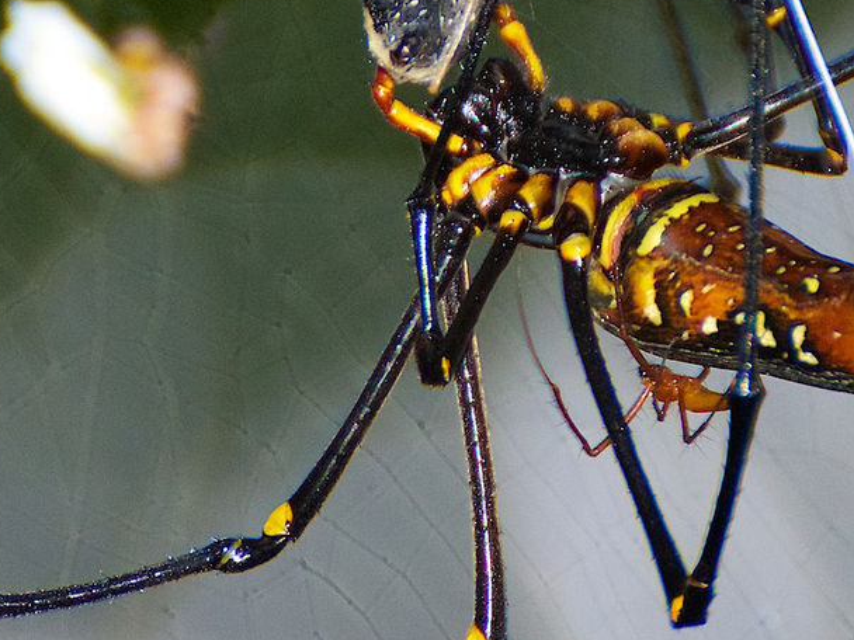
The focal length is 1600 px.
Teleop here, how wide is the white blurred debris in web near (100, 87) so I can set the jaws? 0.009m
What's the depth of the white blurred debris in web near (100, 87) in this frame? 0.105m
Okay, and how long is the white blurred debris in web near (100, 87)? 0.014m
